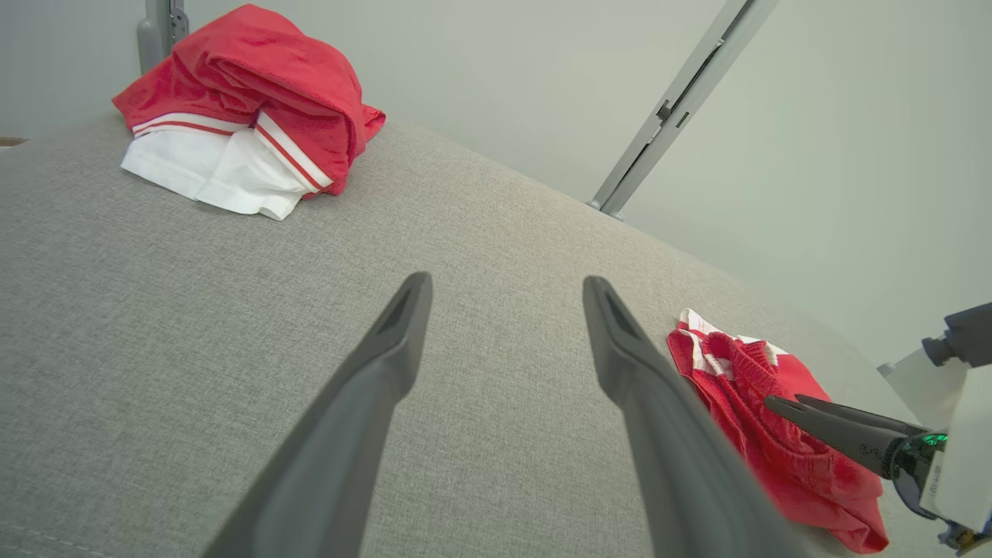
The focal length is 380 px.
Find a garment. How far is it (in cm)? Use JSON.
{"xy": [253, 76], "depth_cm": 24.3}
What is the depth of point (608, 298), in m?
0.094
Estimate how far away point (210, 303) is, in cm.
21.4
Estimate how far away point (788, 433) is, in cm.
28.1
